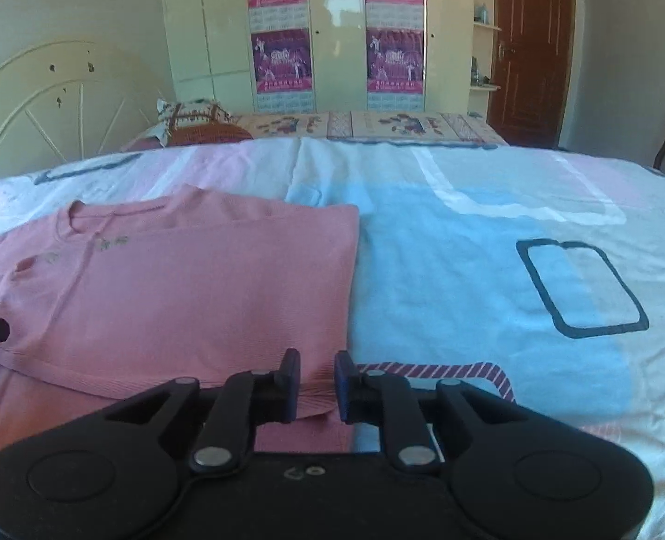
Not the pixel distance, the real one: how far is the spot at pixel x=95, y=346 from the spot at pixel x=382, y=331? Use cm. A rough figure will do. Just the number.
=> 19
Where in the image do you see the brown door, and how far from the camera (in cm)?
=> x=534, y=49, 215 cm
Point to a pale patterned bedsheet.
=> x=488, y=258
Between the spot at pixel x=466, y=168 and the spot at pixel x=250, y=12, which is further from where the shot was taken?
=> spot at pixel x=250, y=12
